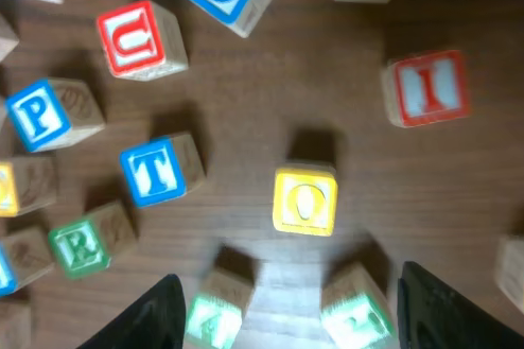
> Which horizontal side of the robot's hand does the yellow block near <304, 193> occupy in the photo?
Right
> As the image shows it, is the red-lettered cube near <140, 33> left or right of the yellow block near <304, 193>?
Left
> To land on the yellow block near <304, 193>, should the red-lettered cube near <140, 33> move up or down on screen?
Down
